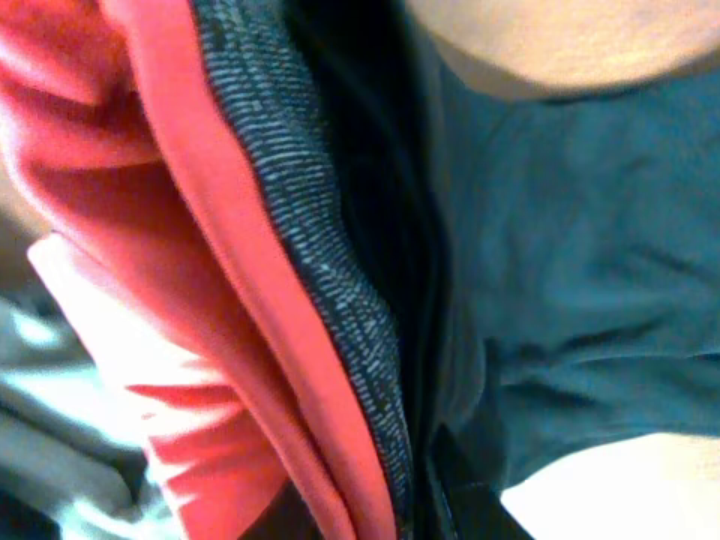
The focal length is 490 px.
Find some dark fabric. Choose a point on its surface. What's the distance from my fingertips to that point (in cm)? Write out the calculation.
Where the fingertips would meet: pixel (379, 443), depth ≈ 9.5 cm
Dark fabric: pixel (636, 197), depth ≈ 26.1 cm
Forward = object depth - fingertip depth = 26.1 - 9.5 = 16.6 cm
Right of the fingertips ≈ 13.7 cm
Down from the fingertips ≈ -7.3 cm
Straight-line distance = √(forward² + right² + down²) = √(16.6² + 13.7² + (-7.3)²) = 22.7 cm
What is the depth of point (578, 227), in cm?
26.2
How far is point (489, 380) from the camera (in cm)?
26.1
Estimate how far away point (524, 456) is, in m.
0.269
